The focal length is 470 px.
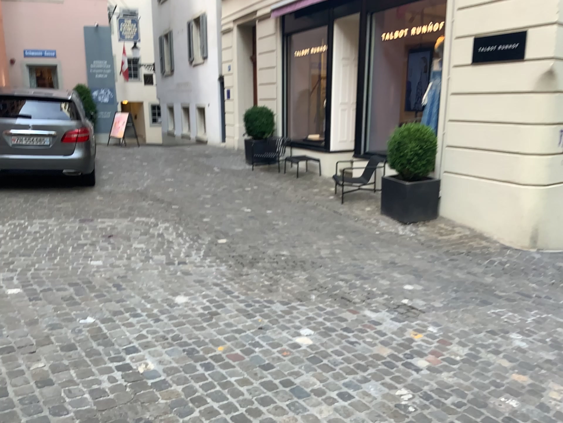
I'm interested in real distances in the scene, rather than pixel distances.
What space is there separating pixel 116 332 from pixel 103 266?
4.45ft

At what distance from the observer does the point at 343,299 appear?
3967mm

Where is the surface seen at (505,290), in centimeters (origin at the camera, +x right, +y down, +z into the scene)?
(229, 79, 470)

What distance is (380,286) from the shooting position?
14.5 feet

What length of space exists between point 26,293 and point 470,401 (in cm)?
310

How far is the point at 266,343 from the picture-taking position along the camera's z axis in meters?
3.03

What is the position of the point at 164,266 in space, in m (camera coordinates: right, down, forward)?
(-1.04, 0.51, 4.39)

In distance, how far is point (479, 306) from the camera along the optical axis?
13.5 ft

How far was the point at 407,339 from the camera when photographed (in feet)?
10.9

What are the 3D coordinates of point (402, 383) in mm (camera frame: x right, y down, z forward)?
(726, 990, 2713)

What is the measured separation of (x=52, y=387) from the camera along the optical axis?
235cm

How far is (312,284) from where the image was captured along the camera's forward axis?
4277mm

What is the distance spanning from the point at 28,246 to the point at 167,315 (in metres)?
2.17

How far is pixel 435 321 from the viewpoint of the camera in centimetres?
367

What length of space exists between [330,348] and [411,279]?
196 cm

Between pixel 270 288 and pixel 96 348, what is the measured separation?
5.35 feet

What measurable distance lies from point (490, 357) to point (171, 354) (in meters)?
2.09

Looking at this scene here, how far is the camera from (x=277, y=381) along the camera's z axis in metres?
2.60
